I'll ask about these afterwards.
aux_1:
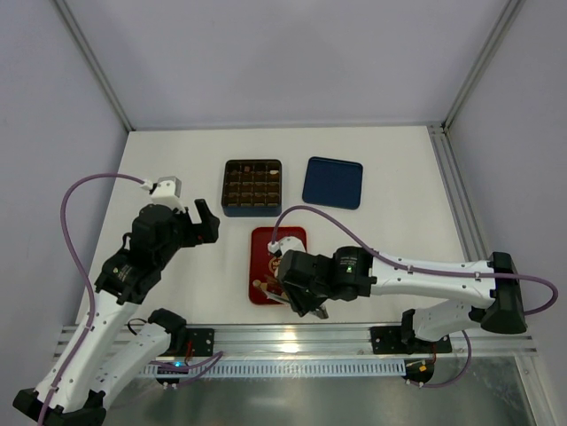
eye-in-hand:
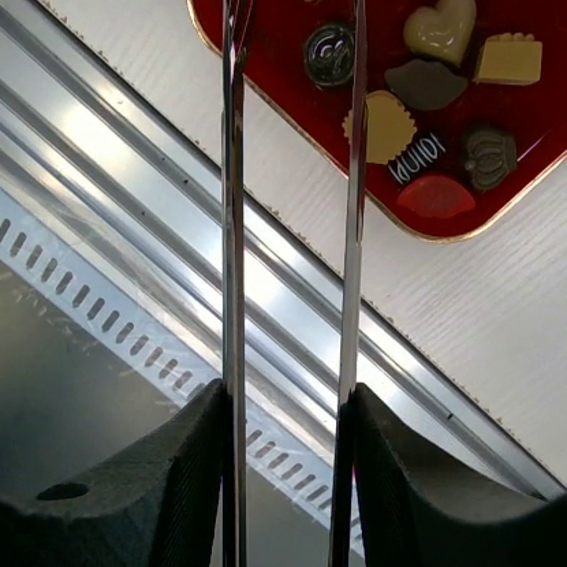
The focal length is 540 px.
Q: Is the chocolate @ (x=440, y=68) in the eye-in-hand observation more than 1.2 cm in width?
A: Yes.
